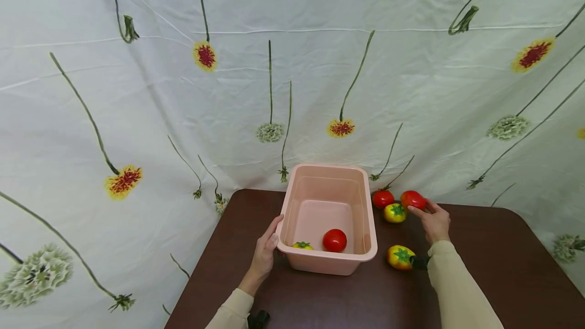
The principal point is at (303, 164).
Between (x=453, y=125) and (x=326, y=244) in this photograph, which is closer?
(x=453, y=125)

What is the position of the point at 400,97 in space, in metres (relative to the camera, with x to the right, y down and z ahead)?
(0.222, -0.172, 0.507)

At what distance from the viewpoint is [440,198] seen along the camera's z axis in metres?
0.776

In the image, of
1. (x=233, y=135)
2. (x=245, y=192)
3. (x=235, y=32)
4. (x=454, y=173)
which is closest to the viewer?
(x=235, y=32)

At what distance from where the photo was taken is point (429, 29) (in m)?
0.409

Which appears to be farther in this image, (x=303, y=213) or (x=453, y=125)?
(x=303, y=213)

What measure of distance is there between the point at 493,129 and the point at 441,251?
14.82 inches

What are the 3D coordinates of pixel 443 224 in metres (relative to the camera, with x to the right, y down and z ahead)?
(0.350, 0.166, 0.553)

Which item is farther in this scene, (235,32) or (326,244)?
(326,244)

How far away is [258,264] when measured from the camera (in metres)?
0.486

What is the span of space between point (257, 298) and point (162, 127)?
516 millimetres

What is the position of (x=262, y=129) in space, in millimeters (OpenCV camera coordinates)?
(-112, -107, 600)

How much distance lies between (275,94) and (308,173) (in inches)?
12.46

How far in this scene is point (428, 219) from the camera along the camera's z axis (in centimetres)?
58.1

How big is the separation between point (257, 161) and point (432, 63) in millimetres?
535

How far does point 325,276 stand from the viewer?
0.604 meters

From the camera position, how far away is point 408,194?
662 millimetres

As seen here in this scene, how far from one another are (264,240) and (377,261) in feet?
1.184

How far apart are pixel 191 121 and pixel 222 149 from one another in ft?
0.371

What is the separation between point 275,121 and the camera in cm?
58.6

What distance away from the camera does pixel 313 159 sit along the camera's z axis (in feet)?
2.256

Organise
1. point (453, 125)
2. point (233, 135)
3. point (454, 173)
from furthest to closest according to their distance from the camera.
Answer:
point (454, 173), point (233, 135), point (453, 125)

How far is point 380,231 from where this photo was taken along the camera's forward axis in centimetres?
75.7
